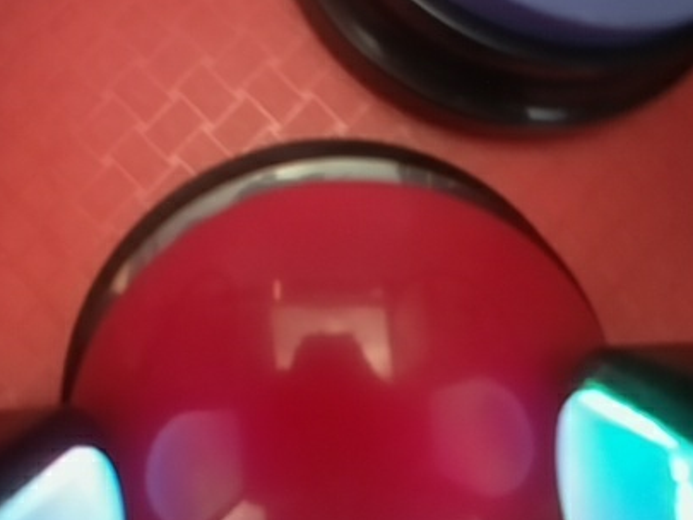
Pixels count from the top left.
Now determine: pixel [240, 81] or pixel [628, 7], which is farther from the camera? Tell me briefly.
Pixel [240, 81] sits farther back.
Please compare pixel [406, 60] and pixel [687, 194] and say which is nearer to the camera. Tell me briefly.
Should be pixel [406, 60].
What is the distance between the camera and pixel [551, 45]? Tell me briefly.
8.1 cm.
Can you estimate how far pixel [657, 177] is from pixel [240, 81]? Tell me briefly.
Somewhere around 8.3 cm.
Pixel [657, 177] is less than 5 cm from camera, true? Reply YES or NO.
NO.
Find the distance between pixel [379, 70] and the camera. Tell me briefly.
Around 9.4 cm.
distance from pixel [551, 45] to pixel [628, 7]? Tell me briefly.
That's roughly 1.1 cm.
